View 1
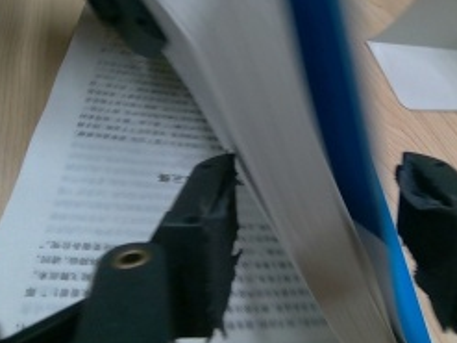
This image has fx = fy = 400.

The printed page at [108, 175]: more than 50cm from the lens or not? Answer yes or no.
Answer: no
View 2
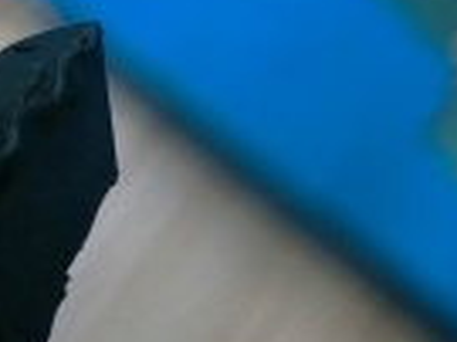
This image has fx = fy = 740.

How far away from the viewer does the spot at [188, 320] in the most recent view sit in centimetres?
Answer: approximately 16.0cm
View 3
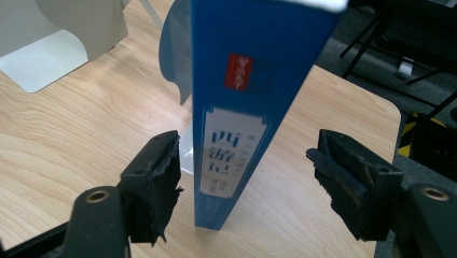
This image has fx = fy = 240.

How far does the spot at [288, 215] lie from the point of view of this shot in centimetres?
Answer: approximately 26.0cm
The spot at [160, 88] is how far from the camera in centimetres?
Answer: approximately 33.0cm
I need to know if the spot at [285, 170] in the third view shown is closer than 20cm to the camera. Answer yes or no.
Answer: no
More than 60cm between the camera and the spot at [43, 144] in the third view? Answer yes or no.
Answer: no
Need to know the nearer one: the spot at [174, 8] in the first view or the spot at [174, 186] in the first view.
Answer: the spot at [174, 8] in the first view
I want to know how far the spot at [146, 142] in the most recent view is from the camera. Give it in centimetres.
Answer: approximately 28.4cm
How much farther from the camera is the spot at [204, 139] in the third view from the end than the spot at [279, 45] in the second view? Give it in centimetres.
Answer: 8.9cm
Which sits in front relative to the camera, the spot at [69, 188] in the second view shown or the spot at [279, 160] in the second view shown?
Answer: the spot at [69, 188] in the second view shown
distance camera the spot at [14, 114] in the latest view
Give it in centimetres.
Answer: approximately 28.0cm
